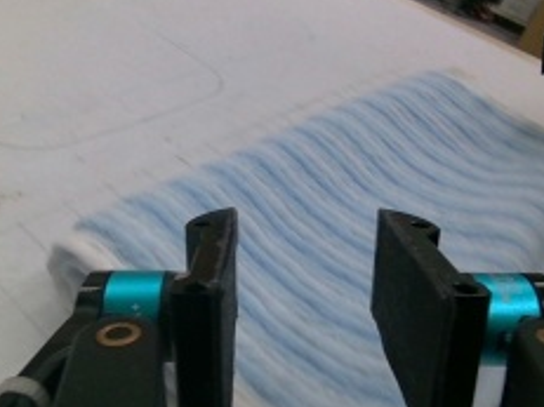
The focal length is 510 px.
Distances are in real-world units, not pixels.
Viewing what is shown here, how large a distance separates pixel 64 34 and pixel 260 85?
0.394ft

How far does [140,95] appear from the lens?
10.68 inches

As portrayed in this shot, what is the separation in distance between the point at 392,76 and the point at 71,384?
366 mm

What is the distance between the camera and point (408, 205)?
0.241 m

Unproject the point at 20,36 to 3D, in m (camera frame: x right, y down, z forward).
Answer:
(-0.142, -0.094, 0.287)

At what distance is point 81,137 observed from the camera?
22.9 centimetres

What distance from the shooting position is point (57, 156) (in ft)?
0.707

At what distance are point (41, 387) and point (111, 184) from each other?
0.506 feet

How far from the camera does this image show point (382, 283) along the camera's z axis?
0.334 feet

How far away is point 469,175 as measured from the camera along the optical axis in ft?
0.892

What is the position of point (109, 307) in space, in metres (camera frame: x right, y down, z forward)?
(-0.025, 0.016, 0.078)

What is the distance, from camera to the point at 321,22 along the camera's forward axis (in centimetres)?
44.0

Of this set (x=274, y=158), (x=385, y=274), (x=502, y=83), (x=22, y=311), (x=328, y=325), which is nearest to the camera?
(x=385, y=274)

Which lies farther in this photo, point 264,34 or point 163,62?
point 264,34

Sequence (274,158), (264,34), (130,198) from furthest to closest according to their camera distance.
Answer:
(264,34)
(274,158)
(130,198)

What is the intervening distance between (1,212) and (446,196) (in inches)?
7.74

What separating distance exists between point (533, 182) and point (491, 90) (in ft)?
0.544

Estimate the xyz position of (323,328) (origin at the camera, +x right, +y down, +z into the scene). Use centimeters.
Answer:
(1.7, 4.3, 17.3)

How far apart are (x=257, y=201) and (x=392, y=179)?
0.076 m

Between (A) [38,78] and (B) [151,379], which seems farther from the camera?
(A) [38,78]

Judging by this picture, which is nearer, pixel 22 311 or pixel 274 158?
pixel 22 311

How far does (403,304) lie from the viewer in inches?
3.55

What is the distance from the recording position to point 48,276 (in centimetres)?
16.6
